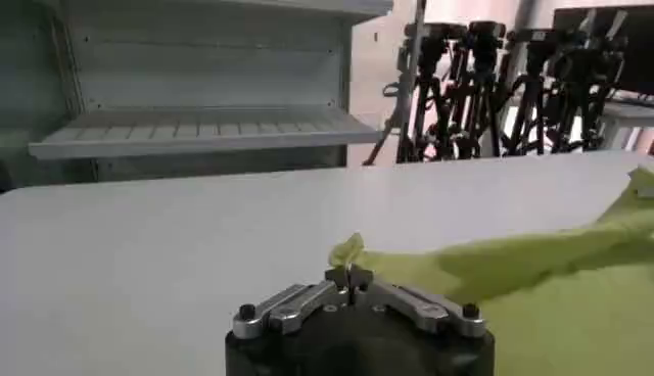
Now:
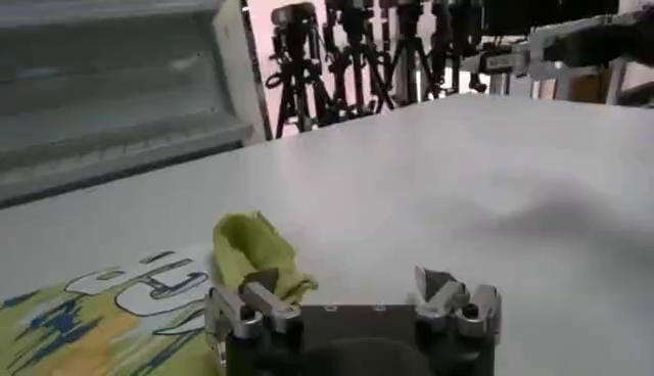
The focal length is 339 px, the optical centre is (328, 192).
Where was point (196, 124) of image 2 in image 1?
[320, 117]
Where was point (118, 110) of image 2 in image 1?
[247, 88]
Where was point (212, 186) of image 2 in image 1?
[439, 200]
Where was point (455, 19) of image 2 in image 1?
[583, 67]
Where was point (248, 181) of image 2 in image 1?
[475, 203]
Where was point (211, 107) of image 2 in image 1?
[328, 102]
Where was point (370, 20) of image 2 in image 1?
[497, 50]
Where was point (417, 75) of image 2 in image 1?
[530, 113]
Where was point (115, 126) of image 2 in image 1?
[240, 102]
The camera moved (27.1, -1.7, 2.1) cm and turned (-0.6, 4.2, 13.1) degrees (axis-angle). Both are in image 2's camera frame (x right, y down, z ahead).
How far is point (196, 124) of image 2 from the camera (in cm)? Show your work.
Same point in image 1: (320, 117)
Lens distortion: small
Corrected for the turn = (320, 117) rotated by (0.6, -4.2, -13.1) degrees = (278, 119)
Parallax in x = 278 − 196 = 82 px
Pixels from centre = 278 − 328 = -50 px
Depth = (focal length × move right − pixels from centre × move ahead) ÷ parallax = (339 × 27.1 − (-50) × 2.1) ÷ 82 = (9186.9 − (-105)) ÷ 82 = 9291.9 ÷ 82 = 113.3 cm
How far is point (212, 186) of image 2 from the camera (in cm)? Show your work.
Same point in image 1: (439, 200)
Lens distortion: small
Corrected for the turn = (439, 200) rotated by (0.6, -4.2, -13.1) degrees = (411, 174)
Parallax in x = 411 − 212 = 199 px
Pixels from centre = 411 − 328 = 83 px
Depth = (focal length × move right − pixels from centre × move ahead) ÷ parallax = (339 × 27.1 − 83 × 2.1) ÷ 199 = (9186.9 − 174.3) ÷ 199 = 9012.6 ÷ 199 = 45.3 cm
